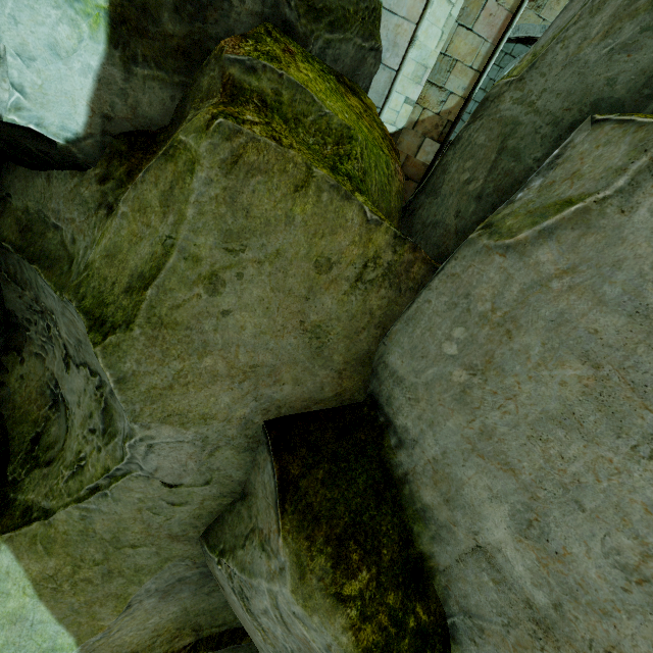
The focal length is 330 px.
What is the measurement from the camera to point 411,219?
3.16m

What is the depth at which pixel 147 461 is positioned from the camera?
2.20m

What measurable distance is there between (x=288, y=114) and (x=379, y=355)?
5.37 feet

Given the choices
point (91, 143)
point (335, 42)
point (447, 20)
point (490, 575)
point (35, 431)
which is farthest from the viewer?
point (447, 20)

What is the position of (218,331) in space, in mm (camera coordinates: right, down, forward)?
(-633, 27, 1921)

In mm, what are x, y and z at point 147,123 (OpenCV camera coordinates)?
(-1177, -1331, 2146)

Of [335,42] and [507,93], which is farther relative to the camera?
[335,42]

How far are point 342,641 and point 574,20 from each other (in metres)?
3.83

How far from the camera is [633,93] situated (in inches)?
69.0

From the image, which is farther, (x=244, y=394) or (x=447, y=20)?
(x=447, y=20)

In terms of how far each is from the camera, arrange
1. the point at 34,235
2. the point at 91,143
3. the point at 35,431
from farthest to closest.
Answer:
the point at 35,431
the point at 34,235
the point at 91,143

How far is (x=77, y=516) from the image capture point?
8.07 ft

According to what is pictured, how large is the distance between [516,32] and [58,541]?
17.3 meters

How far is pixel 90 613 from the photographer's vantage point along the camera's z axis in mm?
2650

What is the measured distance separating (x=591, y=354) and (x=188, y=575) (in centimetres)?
333

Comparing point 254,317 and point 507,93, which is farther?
point 507,93

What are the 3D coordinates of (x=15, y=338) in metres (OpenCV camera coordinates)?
(-2.83, 0.11, 2.97)

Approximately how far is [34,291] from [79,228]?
36.0 inches

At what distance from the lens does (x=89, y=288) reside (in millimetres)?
1900

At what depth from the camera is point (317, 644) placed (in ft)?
5.90

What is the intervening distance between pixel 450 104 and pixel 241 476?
7.26 meters

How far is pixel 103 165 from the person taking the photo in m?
2.04

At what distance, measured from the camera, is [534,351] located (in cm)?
142
